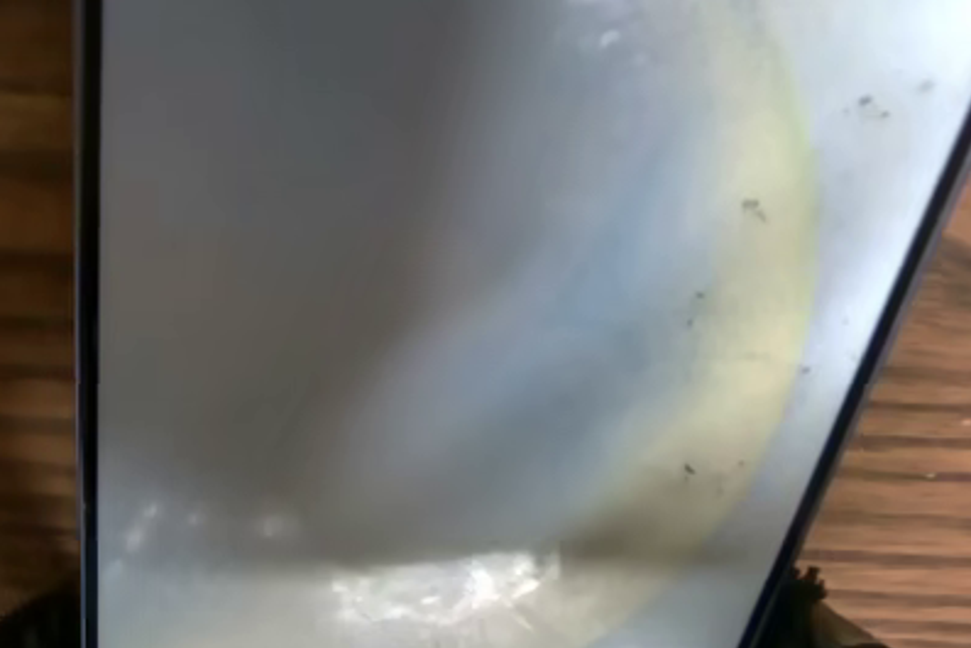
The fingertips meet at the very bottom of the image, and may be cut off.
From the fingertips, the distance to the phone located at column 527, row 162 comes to 59 millimetres.
